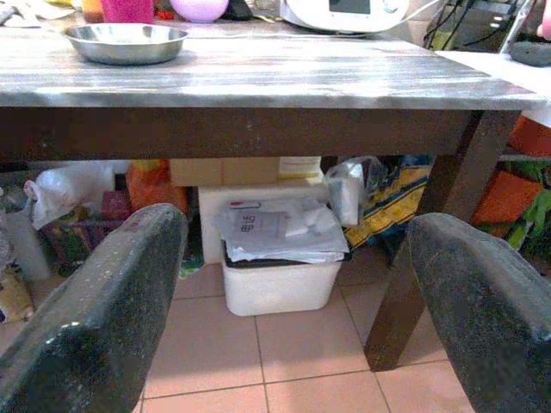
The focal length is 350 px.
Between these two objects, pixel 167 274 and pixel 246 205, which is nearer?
pixel 167 274

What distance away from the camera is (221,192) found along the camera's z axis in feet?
3.160

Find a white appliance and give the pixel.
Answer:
(345, 11)

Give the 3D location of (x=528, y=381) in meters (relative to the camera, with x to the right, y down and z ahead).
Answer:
(0.042, 0.031, 0.059)

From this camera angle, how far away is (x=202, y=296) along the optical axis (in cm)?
100.6

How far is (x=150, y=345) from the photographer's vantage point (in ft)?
0.250

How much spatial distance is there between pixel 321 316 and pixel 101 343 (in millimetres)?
978

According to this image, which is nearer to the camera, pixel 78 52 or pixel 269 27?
pixel 78 52

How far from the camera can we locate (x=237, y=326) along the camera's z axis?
93.5cm

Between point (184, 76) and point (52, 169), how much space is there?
0.748 meters

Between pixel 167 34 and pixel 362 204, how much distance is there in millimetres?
682

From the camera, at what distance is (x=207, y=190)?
0.960 meters

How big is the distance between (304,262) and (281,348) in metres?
0.242

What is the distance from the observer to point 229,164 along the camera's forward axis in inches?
36.95

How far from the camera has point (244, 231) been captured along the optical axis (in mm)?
864

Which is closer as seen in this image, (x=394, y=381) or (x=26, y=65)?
(x=26, y=65)

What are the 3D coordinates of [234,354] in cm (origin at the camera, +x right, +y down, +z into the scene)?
(-10.9, 38.8, 87.4)

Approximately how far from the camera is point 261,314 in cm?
96.6
